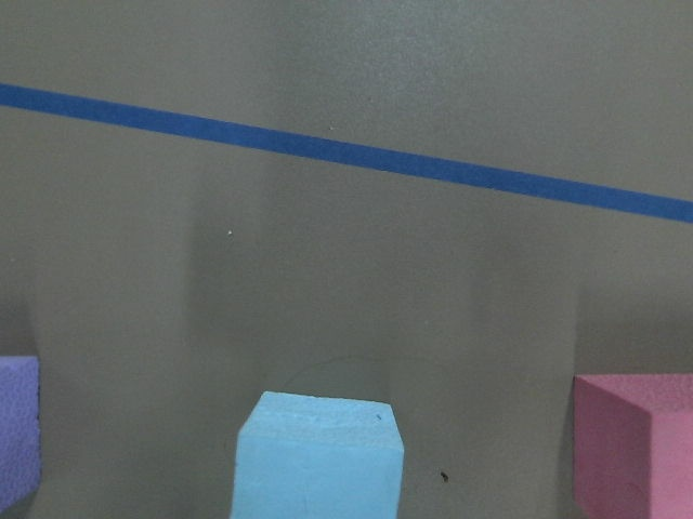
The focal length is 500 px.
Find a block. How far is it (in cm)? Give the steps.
Location: (318, 458)
Edges: (236, 454), (402, 467)
Size in the image = √((402 − 236)² + (467 − 454)²) = 167 px
True size ≈ 5.7 cm
Depth = focal length × true size / size in the image = 500 × 5.7 / 167 = 17.1 cm
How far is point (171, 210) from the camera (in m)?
0.23
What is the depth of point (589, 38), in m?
0.23
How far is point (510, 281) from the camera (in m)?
0.23
